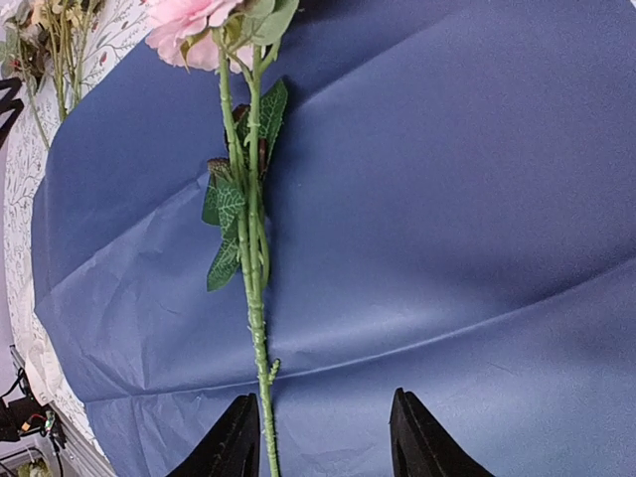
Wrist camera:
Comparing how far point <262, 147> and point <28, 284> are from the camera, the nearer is point <262, 147>.
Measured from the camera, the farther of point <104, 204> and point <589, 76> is point <104, 204>.
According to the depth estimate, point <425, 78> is 13.3 cm from the camera.
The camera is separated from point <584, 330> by 10.7 cm.
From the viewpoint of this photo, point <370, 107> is 14.5 cm away.
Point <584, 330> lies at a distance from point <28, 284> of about 62.4 cm.
